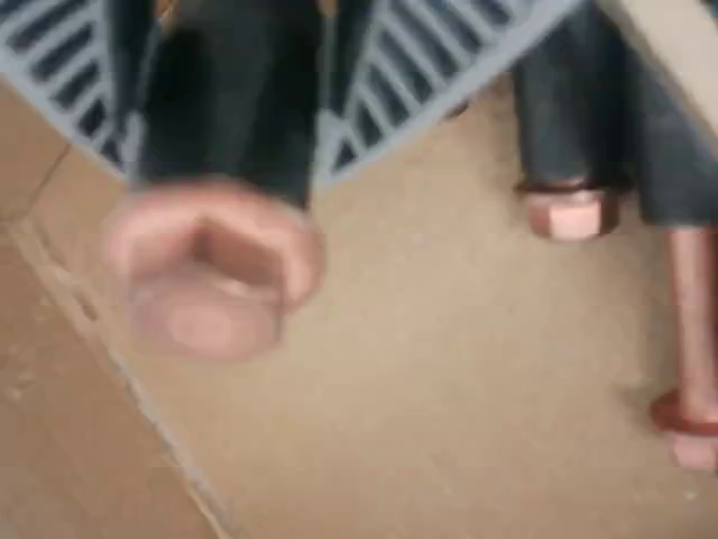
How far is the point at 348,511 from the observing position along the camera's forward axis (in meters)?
0.166

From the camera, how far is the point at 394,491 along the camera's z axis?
0.523 feet

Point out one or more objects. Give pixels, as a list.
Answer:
- cardboard box (449,394)

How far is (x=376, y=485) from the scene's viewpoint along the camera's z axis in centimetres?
16.1

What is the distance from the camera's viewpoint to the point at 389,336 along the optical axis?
150 mm

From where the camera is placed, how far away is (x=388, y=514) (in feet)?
0.530
